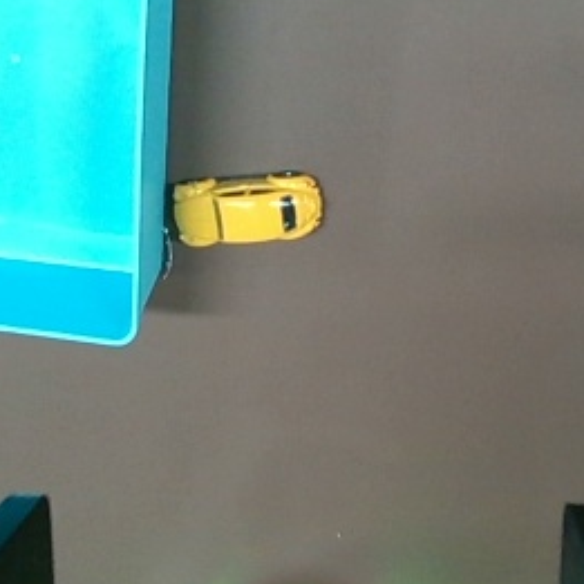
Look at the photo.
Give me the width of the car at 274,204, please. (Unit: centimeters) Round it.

5 centimeters

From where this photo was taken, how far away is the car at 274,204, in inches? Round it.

24 inches

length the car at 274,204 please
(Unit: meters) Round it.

0.10 meters

